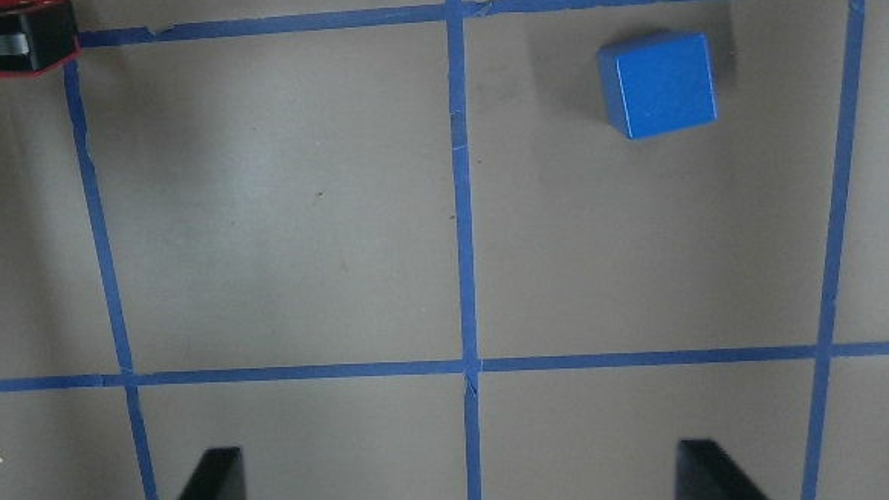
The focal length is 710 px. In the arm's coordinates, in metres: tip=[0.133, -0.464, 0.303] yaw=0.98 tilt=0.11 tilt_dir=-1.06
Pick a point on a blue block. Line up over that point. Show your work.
Blue block: pixel (656, 77)
Where the gripper would land: (449, 197)
Gap right in the picture ≈ 0.113 m
Gap up in the picture ≈ 0.076 m
Picture right, in the arm's axes = (cos(yaw), sin(yaw)) = (cos(0.98), sin(0.98)) = (0.557, 0.830)
Picture up, in the arm's axes = (-sin(yaw), cos(yaw)) = (-0.830, 0.557)
Move = gap right × picture right + gap up × picture up = 0.113 × (0.557, 0.830) + 0.076 × (-0.830, 0.557) = (0.000, 0.136) m
Target = tip + move = (0.133, -0.464) + (0.000, 0.136) = (0.133, -0.328) m
Length of the move = √(0.000² + 0.136²) = 0.136 m
Lined up to begin with (within 0.02 m)? 0.136 ≥ 0.02, so no
